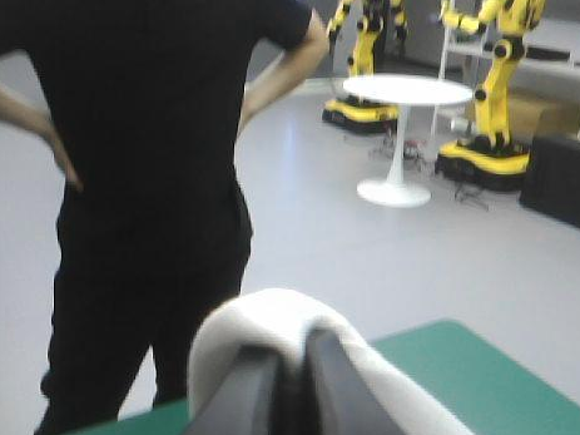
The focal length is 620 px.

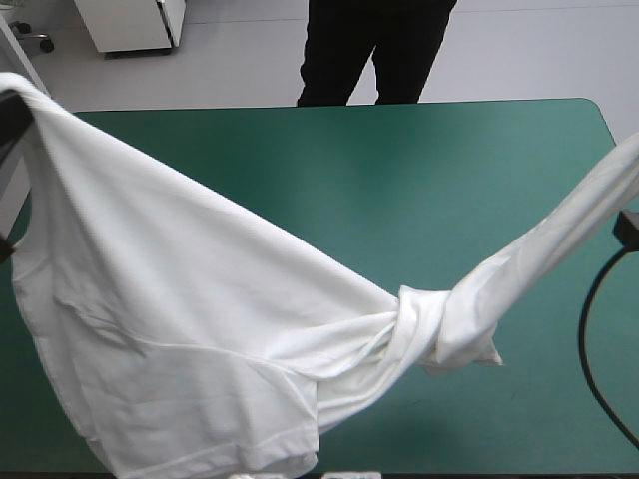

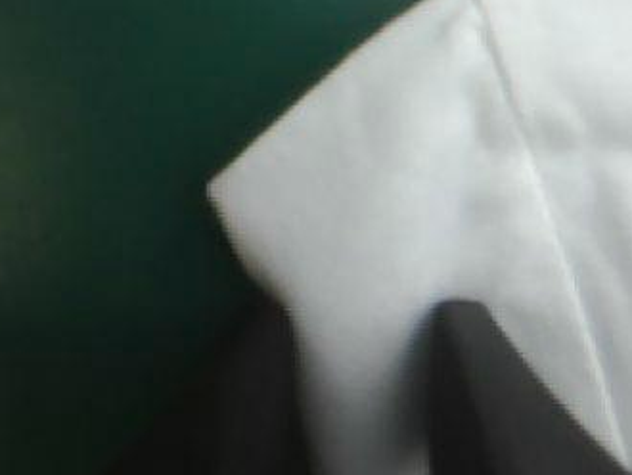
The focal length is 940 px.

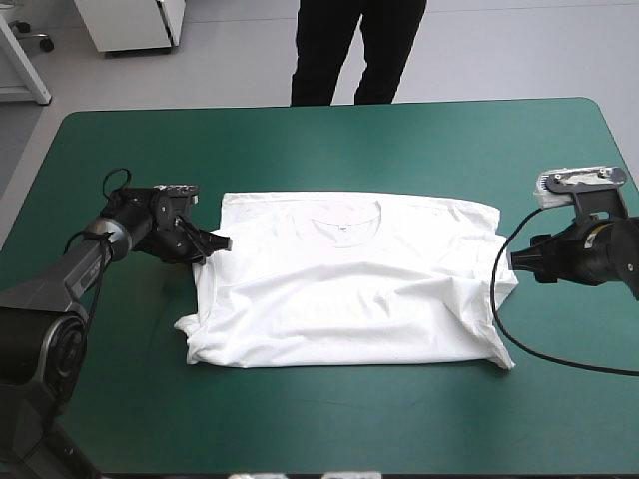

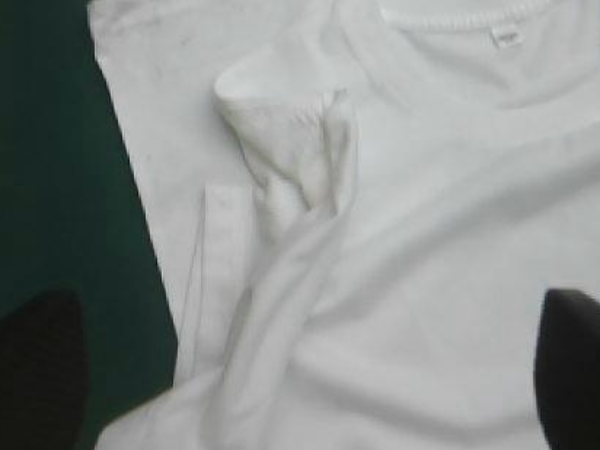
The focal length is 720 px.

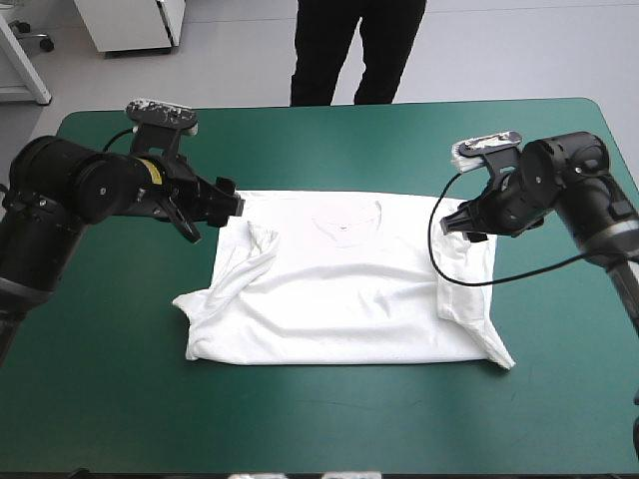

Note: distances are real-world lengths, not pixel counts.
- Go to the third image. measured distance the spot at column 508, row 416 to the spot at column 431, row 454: 3 centimetres
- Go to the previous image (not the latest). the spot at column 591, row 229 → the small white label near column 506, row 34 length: 12 centimetres
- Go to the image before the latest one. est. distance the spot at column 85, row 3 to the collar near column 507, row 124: 25 centimetres
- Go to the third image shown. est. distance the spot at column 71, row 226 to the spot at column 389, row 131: 4 centimetres
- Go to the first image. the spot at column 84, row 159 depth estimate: 103 centimetres
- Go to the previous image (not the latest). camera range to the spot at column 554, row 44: 42 centimetres
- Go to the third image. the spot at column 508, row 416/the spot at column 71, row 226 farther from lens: the spot at column 71, row 226
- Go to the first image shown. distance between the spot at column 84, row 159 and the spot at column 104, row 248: 17 centimetres
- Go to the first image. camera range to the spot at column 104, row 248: 111 centimetres
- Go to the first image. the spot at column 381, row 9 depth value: 497 centimetres
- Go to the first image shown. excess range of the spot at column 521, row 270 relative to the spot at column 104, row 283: 202 centimetres
